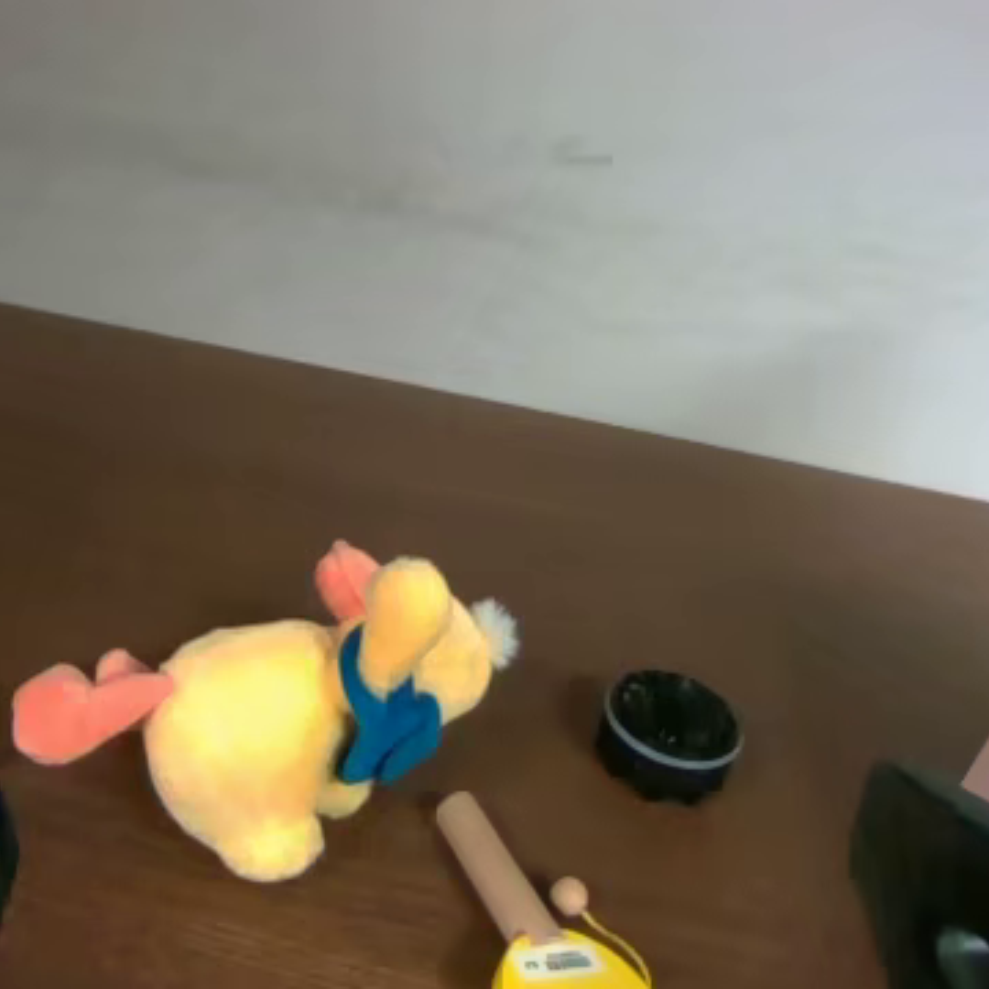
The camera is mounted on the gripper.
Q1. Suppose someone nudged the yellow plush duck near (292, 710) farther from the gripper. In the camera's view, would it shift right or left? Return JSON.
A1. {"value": "left"}

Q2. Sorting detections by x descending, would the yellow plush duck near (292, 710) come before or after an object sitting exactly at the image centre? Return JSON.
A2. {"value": "after"}

